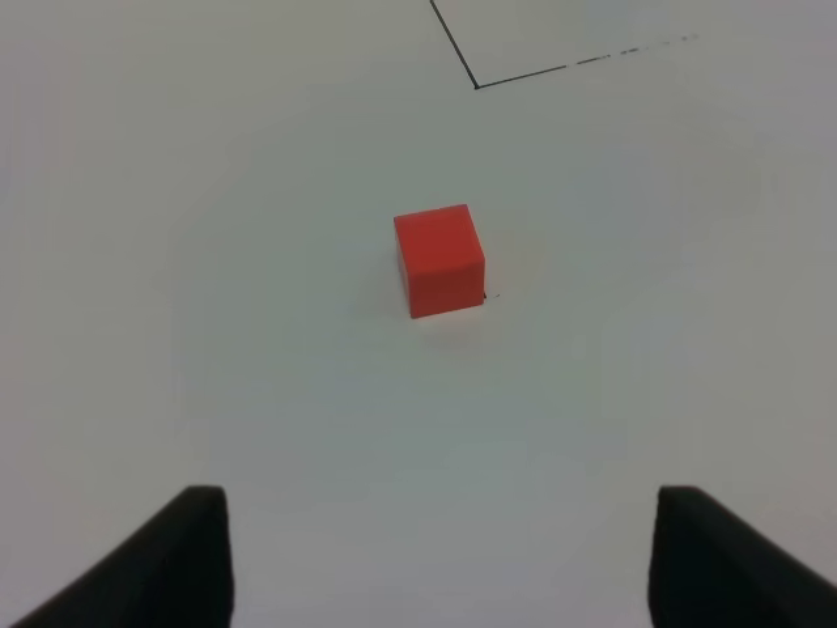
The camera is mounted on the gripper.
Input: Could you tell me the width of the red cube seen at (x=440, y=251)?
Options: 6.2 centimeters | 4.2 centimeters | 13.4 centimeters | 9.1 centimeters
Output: 4.2 centimeters
